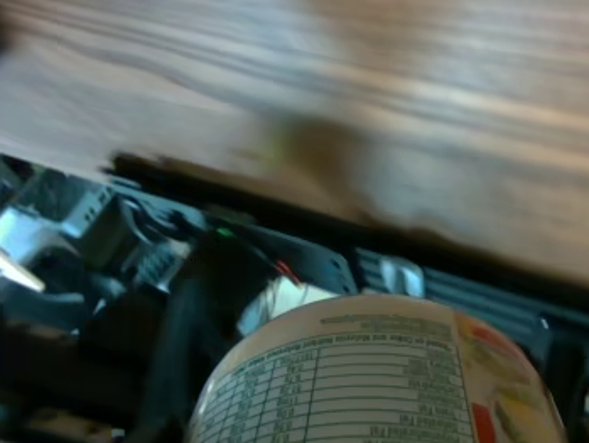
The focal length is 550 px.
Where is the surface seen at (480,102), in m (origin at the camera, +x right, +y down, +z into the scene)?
(0.084, -0.053, 0.238)

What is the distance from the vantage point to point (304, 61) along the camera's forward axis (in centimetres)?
28.0

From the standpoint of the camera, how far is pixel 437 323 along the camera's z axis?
85mm

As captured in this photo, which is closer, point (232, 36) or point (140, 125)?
point (232, 36)

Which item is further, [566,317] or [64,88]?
[64,88]

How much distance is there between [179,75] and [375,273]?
18.3 cm

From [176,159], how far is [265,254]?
0.344 feet

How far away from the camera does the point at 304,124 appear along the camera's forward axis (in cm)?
32.2

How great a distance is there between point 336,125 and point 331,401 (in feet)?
0.81

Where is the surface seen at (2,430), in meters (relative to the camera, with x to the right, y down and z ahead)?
(-0.117, 0.086, 0.239)

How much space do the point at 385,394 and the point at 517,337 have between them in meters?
0.32

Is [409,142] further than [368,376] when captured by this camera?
Yes

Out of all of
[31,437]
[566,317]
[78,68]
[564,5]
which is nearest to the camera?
[564,5]

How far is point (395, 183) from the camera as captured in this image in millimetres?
321

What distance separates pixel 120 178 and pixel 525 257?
34.9 centimetres

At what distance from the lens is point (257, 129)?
13.91 inches

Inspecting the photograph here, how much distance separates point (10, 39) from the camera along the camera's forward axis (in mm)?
428

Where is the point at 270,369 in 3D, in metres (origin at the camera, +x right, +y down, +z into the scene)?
(-0.003, 0.022, 0.084)

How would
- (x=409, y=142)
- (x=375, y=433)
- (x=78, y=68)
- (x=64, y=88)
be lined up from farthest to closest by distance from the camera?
(x=64, y=88) → (x=78, y=68) → (x=409, y=142) → (x=375, y=433)

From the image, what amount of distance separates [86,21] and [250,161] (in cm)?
12.8

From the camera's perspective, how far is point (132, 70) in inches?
14.76

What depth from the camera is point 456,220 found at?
12.52 inches

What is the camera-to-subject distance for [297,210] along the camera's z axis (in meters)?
0.41
